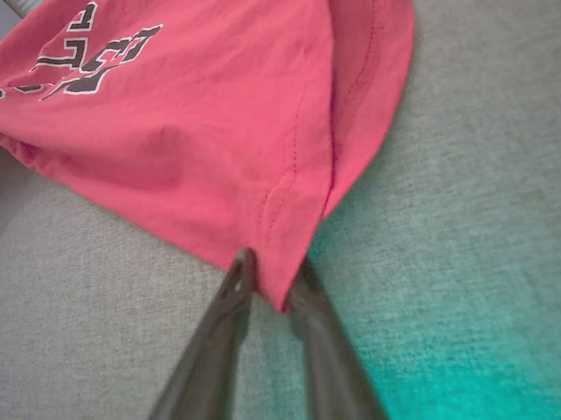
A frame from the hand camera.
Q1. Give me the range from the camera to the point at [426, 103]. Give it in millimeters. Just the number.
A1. 102

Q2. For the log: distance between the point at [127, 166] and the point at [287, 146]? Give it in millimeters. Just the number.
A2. 76

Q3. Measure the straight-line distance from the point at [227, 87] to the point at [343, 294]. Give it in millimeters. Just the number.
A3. 101

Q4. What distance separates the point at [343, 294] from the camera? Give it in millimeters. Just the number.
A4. 86

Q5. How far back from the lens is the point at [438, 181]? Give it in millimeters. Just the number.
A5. 90

